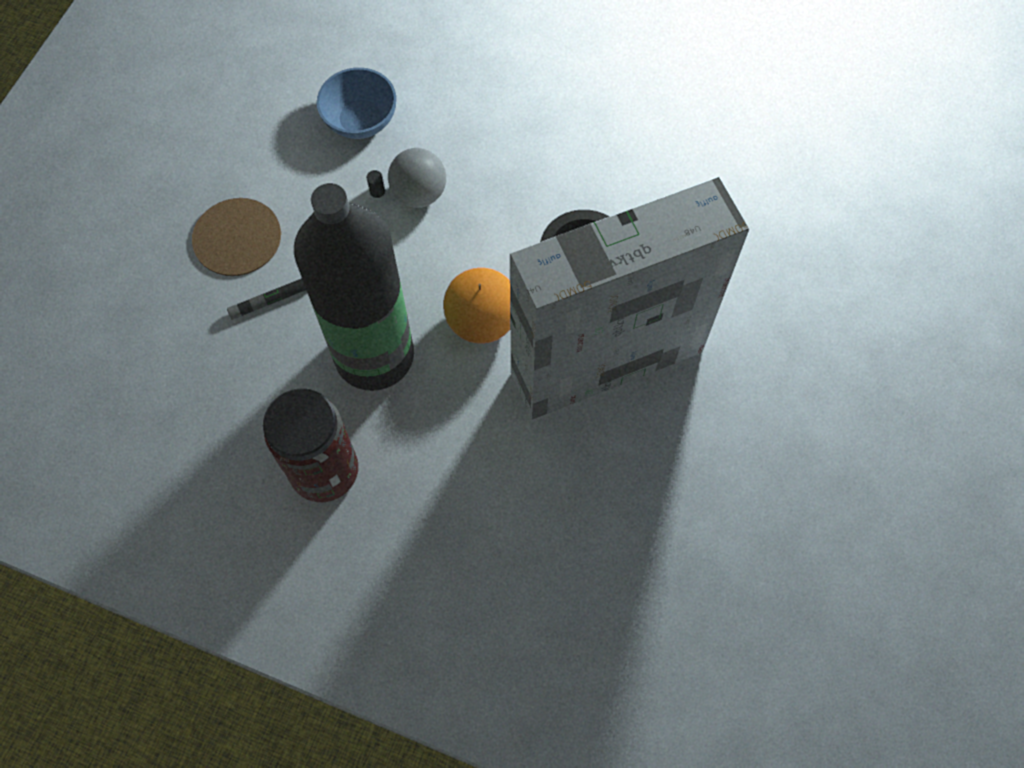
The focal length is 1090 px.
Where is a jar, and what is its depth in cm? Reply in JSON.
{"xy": [310, 445], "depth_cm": 99.4}
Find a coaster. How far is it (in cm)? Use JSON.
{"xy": [236, 236], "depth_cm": 124.0}
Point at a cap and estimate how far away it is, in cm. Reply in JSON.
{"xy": [375, 183], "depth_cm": 123.6}
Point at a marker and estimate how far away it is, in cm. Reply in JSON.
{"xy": [266, 299], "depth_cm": 119.9}
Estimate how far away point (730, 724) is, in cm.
103.7
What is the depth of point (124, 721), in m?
1.777
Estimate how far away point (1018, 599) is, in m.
1.082
